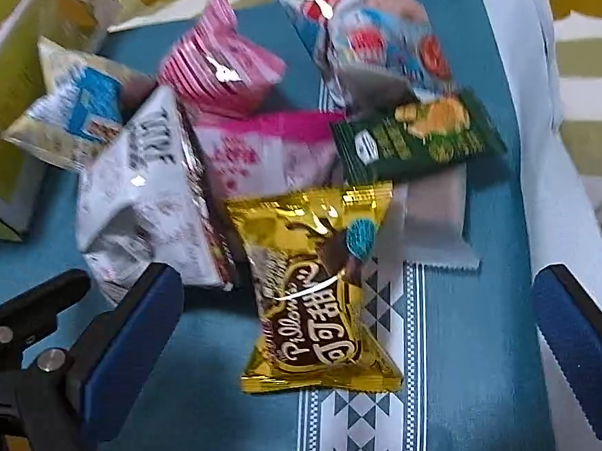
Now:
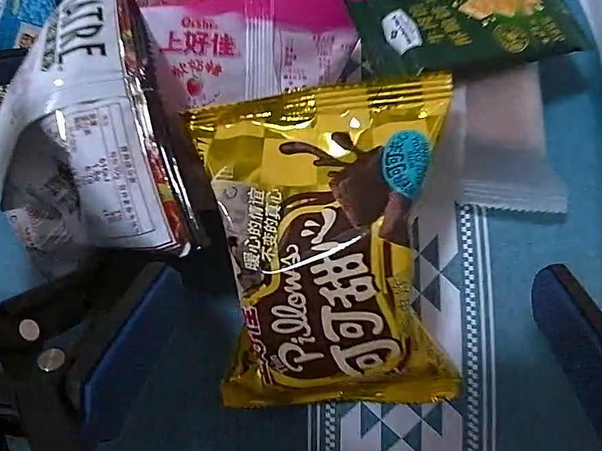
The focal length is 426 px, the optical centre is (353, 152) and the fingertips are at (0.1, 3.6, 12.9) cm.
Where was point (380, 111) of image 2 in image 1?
[348, 205]
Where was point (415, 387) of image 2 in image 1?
[370, 379]
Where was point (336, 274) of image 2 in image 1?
[317, 301]
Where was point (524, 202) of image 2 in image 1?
[450, 261]
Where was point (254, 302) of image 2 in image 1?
[269, 316]
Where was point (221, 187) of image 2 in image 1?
[250, 248]
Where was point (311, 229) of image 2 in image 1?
[303, 275]
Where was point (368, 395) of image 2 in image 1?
[339, 384]
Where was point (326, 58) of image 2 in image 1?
[317, 163]
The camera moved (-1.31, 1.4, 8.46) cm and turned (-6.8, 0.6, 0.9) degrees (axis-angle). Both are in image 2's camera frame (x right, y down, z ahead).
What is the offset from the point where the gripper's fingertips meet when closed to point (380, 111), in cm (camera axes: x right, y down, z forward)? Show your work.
Match in image 1: (348, 205)
Lens distortion: small
Corrected for the turn = (348, 205) rotated by (6.8, -0.6, -0.9) degrees = (344, 154)
Shift in y = 154 - 111 = 43 px
Pixels from centre = 154 - 152 = 2 px
Depth = (focal length * move down - pixels from centre * move ahead) / shift = (426 * 1.4 - 2 * 8.46) / 43 = (596.4 - 16.92) / 43 = 579.48 / 43 = 13.5 cm
Right of the camera = (x - centre x) * depth / focal length = (380 - 353) * 13.5 / 426 = 0.9 cm
Down from the camera = (y - centre y) * depth / focal length = (111 - 152) * 13.5 / 426 = -1.3 cm
Offset = (right, down, depth) - fingertips = (0.9, -1.3, 13.5) - (0.1, 3.6, 12.9) = (0.8, -4.9, 0.6) cm
Would closing now pinch that exact spot? no
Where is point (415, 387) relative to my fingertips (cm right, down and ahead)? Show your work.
Match in image 1: (370, 379)
Lens distortion: too large to triangulate
Depth by eye ≈ 13.1 cm
Right of the camera ≈ 2.1 cm
Down from the camera ≈ 8.2 cm
Offset = (right, down, depth) - fingertips = (2.1, 8.2, 13.1) - (0.1, 3.6, 12.9) = (2.0, 4.6, 0.2) cm
Would closing now pinch that exact spot? no
